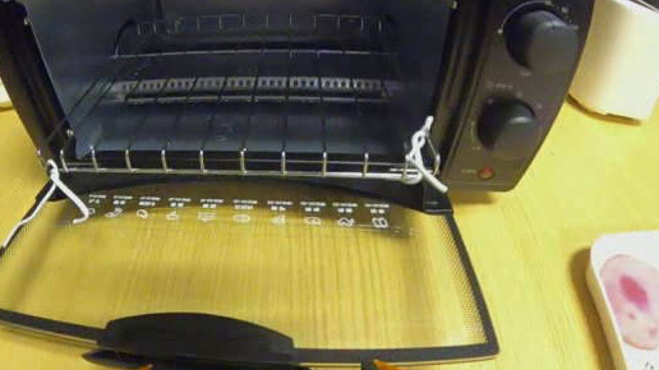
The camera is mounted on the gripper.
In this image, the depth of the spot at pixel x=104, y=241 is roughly 24.2 cm.
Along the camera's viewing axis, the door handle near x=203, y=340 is 16.3 cm out.
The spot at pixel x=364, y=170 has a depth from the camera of 24.5 cm.
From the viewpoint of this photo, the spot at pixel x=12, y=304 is 19.5 cm away.
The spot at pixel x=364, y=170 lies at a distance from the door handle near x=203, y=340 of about 14.0 cm.
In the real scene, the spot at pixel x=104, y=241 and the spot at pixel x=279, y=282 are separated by 12.0 cm, point to point.
